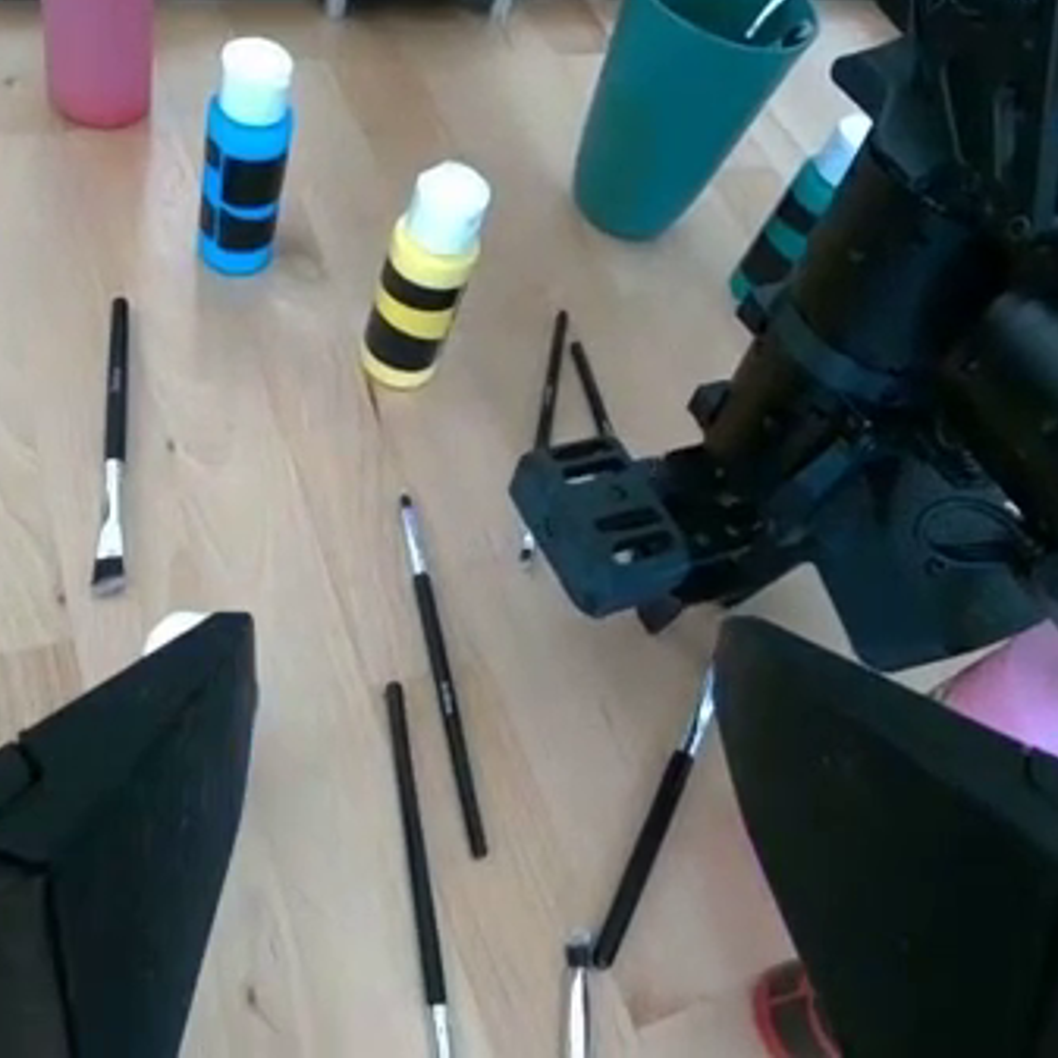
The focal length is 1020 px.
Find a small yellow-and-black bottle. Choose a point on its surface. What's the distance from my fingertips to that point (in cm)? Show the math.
Where the fingertips would meet: pixel (499, 659), depth: about 10.9 cm
Small yellow-and-black bottle: pixel (437, 237), depth: about 37.2 cm
Ahead = object depth - fingertip depth = 37.2 - 10.9 = 26.3 cm
Right of the fingertips: about 0.3 cm
Down from the fingertips: about -10.9 cm
Straight-line distance = sqrt(ahead^2 + right^2 + down^2) = sqrt(26.3^2 + 0.3^2 + (-10.9)^2) = 28.5 cm
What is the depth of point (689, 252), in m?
0.53
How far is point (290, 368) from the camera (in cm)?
43.3
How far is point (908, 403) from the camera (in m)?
0.27
